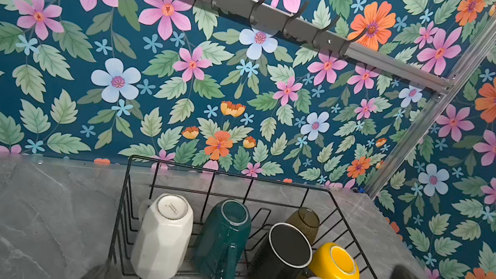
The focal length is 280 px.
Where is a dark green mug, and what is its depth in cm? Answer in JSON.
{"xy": [224, 235], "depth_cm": 43.7}
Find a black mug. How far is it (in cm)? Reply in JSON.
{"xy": [282, 257], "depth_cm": 44.2}
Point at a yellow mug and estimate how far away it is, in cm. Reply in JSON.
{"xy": [332, 266], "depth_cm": 46.7}
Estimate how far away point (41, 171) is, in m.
0.538
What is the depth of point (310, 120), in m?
0.762
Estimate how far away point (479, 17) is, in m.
0.727
